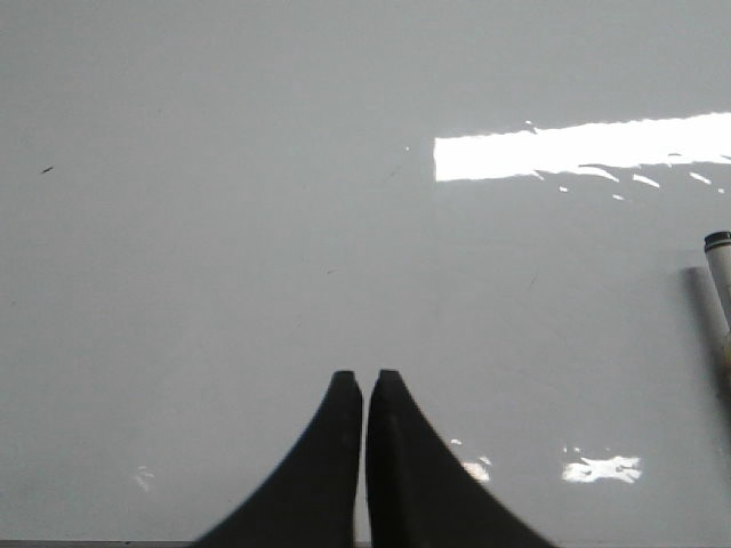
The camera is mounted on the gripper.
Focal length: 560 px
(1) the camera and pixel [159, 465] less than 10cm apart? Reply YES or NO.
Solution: NO
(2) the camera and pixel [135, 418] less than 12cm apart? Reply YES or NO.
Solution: NO
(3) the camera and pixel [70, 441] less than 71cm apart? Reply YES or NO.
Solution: YES
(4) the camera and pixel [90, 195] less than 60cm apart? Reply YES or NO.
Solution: YES
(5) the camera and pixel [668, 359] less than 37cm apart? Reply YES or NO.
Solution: YES
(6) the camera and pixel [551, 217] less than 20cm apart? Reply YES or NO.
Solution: NO
